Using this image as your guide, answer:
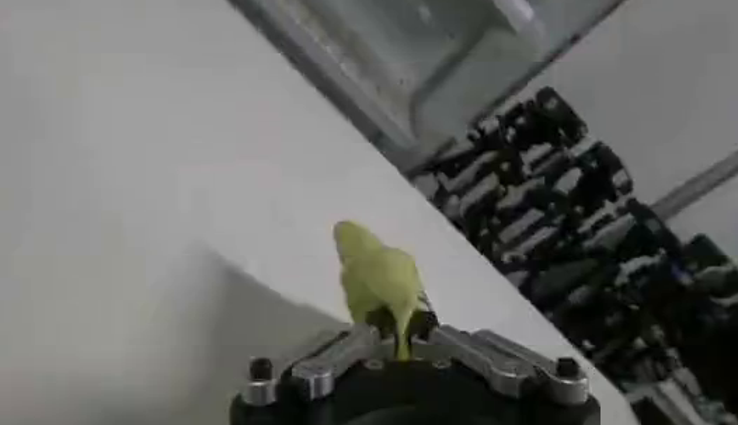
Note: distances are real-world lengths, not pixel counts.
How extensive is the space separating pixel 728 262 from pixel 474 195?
1187 millimetres

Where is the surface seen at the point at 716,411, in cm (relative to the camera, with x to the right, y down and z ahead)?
(131.7, 75.4, 174.5)

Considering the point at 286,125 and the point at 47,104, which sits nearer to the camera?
the point at 47,104

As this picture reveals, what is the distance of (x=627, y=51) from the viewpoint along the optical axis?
4.989 ft

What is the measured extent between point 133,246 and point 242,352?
7.4 centimetres

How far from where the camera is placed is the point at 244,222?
30.2 centimetres

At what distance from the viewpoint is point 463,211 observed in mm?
1212

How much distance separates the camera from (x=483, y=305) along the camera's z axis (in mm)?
563

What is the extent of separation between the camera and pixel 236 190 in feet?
1.041

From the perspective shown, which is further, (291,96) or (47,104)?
(291,96)

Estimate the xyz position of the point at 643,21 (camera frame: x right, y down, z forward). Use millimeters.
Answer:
(889, -619, 1474)

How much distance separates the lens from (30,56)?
24.5 cm

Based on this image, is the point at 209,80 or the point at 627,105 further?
the point at 627,105

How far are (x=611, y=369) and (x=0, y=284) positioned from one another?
1.684m

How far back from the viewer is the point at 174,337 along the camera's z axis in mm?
209

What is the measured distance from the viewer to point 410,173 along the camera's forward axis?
101.0cm

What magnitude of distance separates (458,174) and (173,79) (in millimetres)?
1060

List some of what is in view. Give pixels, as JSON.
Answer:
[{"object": "lime fabric", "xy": [378, 279]}]
